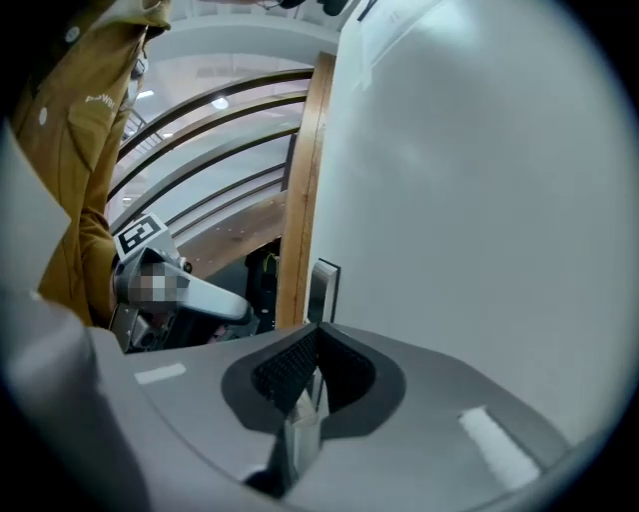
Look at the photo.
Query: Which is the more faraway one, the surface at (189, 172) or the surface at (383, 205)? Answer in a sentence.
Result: Measured from the camera, the farther of the surface at (189, 172) and the surface at (383, 205) is the surface at (189, 172).
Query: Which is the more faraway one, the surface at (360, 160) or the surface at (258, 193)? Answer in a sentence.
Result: Measured from the camera, the farther of the surface at (360, 160) and the surface at (258, 193) is the surface at (258, 193).
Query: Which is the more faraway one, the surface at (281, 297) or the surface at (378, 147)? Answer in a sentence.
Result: Measured from the camera, the farther of the surface at (281, 297) and the surface at (378, 147) is the surface at (281, 297).
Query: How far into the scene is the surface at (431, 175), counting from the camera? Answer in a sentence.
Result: The distance from the camera to the surface at (431, 175) is 7.0 centimeters.
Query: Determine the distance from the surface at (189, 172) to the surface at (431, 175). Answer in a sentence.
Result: A straight line from the surface at (189, 172) to the surface at (431, 175) would be 77.7 centimeters long.
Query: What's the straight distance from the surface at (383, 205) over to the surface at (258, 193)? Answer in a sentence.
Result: The direct distance between the surface at (383, 205) and the surface at (258, 193) works out to 200.6 centimeters.
